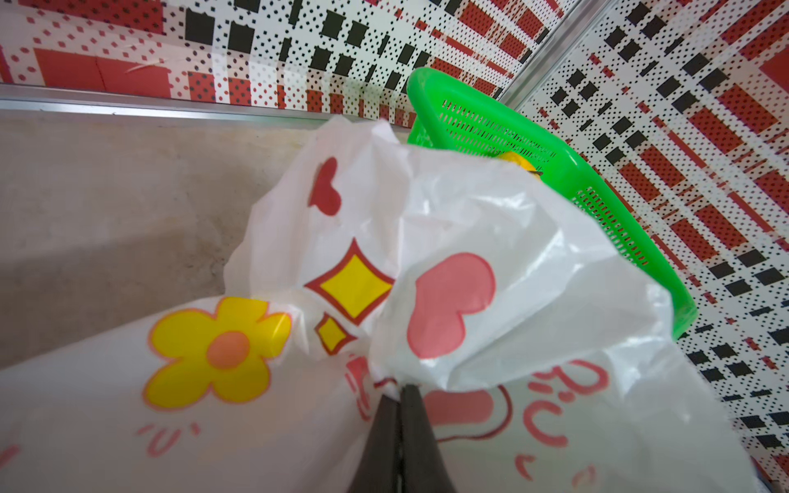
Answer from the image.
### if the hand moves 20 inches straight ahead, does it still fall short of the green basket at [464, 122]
no

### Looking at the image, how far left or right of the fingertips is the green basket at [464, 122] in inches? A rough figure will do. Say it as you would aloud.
three inches right

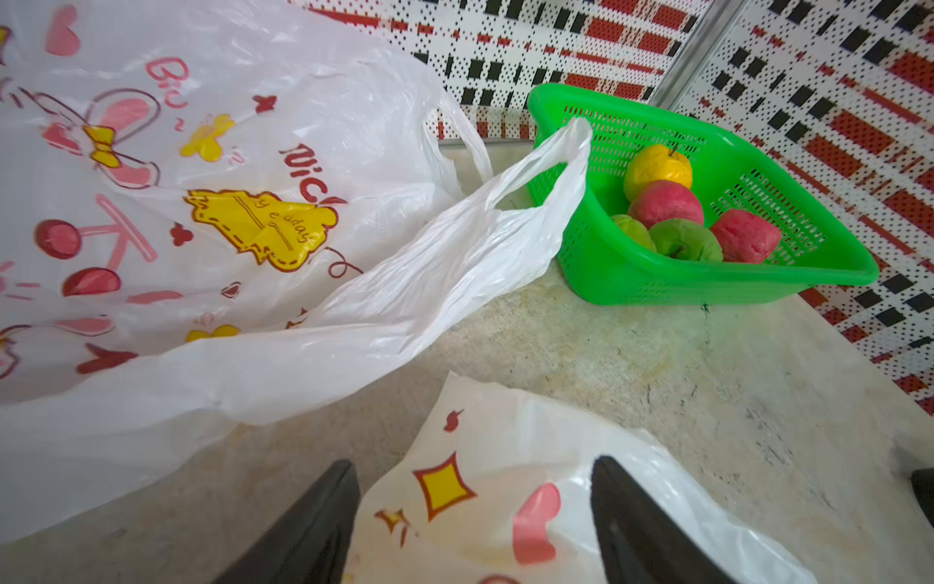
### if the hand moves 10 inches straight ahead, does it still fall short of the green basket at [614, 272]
no

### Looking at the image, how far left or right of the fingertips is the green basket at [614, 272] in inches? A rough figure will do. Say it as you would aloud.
five inches right

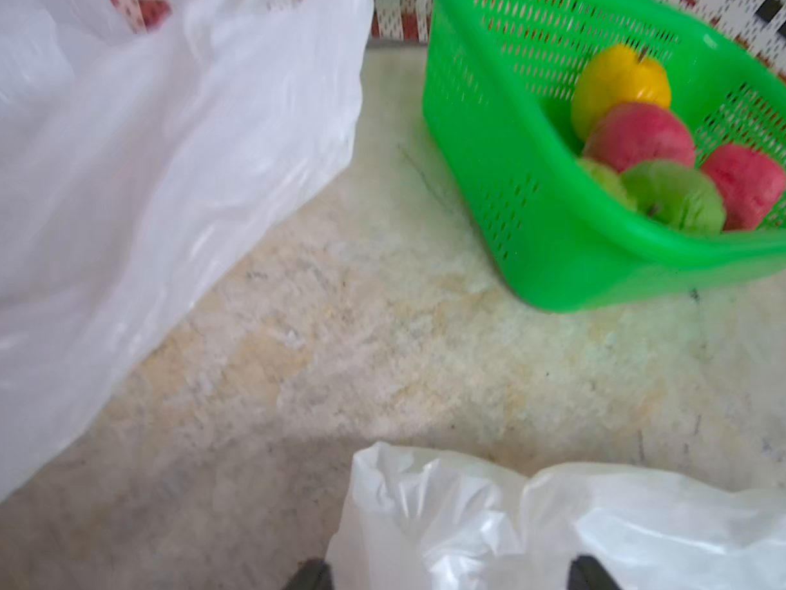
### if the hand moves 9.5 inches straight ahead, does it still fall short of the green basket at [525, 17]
yes

